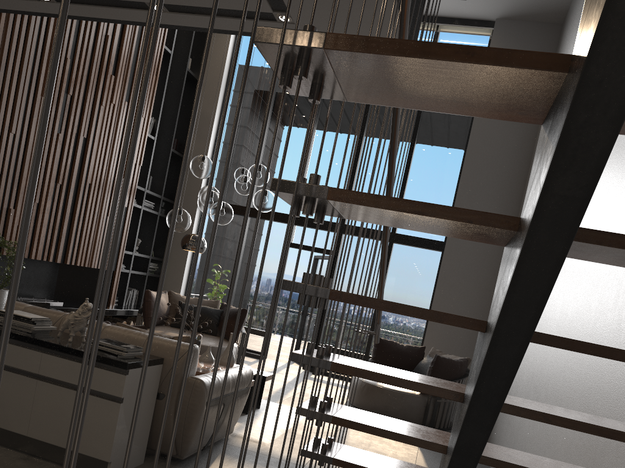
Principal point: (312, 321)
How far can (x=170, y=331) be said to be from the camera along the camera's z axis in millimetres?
6998

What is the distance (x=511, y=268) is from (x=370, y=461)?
1.37 metres

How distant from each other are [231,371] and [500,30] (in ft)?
23.7

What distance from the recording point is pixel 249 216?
9285 mm

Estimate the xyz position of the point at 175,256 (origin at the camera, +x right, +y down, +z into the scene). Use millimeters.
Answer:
(-2417, -1141, 9425)

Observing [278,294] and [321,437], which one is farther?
[321,437]

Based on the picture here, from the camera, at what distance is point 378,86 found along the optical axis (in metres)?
1.08

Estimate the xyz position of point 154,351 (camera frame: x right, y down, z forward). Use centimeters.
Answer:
(-102, 20, 345)

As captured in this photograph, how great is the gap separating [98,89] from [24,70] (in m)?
1.20

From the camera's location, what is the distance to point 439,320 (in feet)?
4.52

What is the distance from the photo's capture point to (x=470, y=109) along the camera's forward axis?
1092 mm

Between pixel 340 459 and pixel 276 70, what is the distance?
1627 mm

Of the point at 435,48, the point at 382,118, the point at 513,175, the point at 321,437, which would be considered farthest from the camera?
the point at 382,118

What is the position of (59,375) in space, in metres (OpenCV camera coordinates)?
(-1.49, 0.32, 3.14)

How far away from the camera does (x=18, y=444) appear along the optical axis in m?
3.23

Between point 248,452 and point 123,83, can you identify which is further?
point 123,83

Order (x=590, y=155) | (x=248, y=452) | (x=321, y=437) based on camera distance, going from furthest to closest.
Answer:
(x=248, y=452) → (x=321, y=437) → (x=590, y=155)

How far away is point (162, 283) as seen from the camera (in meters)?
0.70

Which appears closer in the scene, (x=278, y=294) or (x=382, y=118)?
(x=278, y=294)

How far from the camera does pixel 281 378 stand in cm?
768

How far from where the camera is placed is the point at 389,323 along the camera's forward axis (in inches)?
346

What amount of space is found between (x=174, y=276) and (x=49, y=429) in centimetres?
649

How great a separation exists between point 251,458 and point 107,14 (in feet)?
9.97
